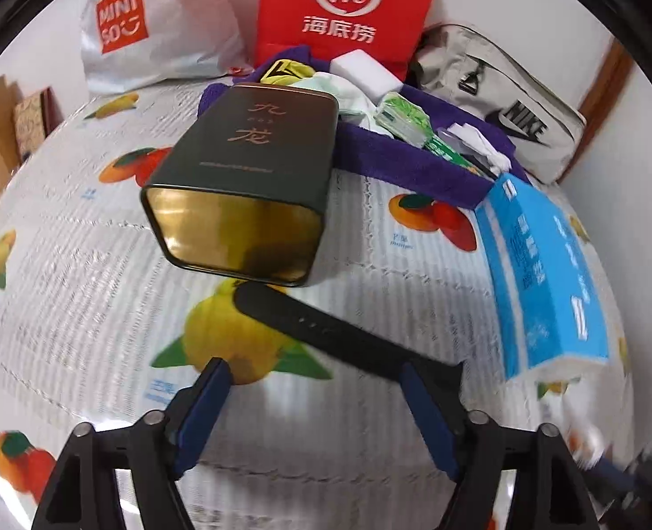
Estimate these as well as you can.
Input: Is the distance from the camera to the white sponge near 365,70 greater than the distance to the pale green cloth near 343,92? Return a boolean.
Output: True
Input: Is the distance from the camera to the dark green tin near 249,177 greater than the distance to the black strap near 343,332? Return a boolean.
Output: False
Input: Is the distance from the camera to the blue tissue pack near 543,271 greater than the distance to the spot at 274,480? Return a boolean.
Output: True
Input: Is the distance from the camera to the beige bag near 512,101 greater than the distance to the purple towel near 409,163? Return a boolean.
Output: True
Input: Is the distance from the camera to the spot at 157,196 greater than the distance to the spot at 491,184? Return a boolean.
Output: False
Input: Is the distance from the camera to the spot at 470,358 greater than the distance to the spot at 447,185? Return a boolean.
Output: False
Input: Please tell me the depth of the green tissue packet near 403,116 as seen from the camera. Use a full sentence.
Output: The camera depth at the green tissue packet near 403,116 is 21.1 centimeters.
